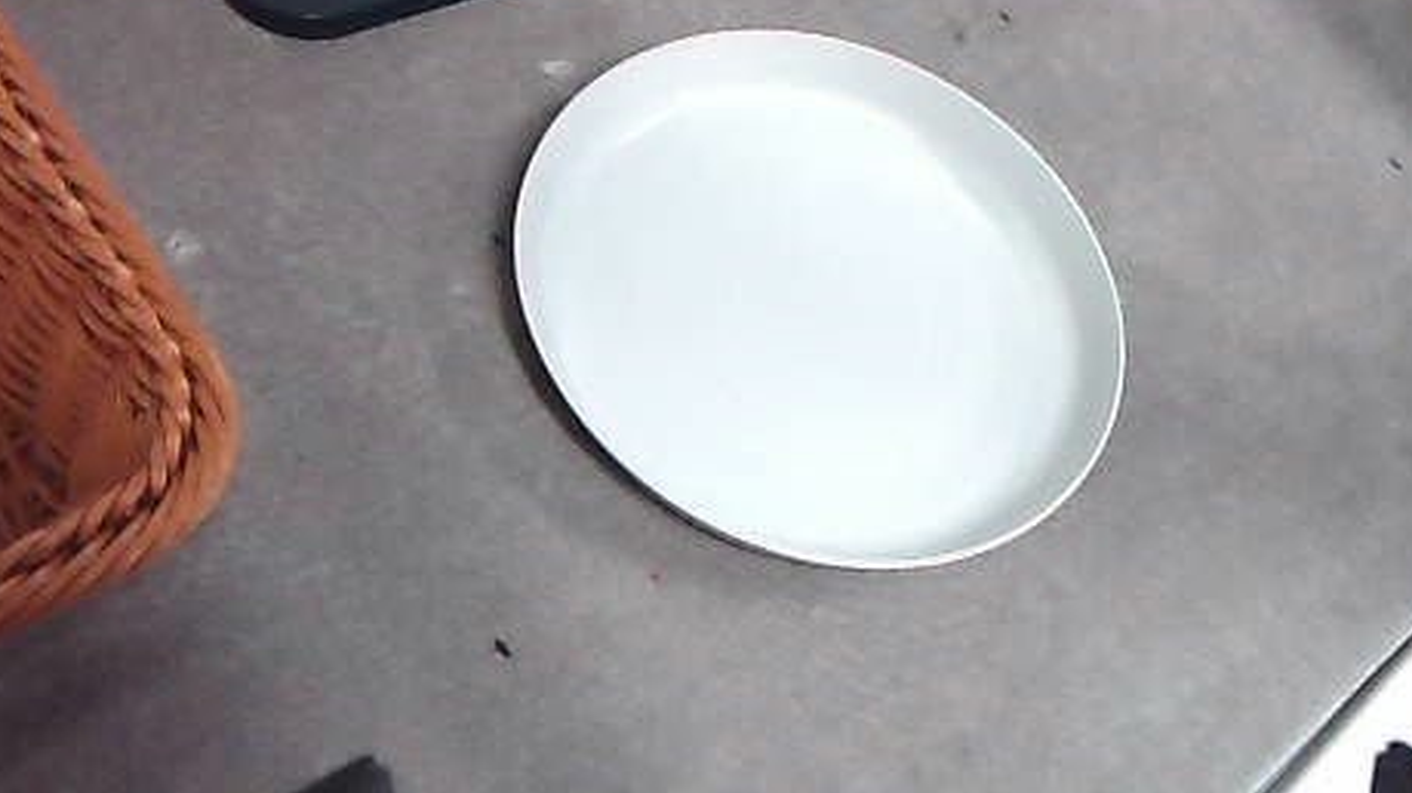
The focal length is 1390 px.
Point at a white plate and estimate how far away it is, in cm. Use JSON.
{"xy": [819, 299], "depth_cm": 42.5}
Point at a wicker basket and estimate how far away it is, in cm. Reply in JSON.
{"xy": [53, 382], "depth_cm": 31.1}
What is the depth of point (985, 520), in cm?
40.5
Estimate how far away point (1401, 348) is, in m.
0.51
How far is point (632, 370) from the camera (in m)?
0.39
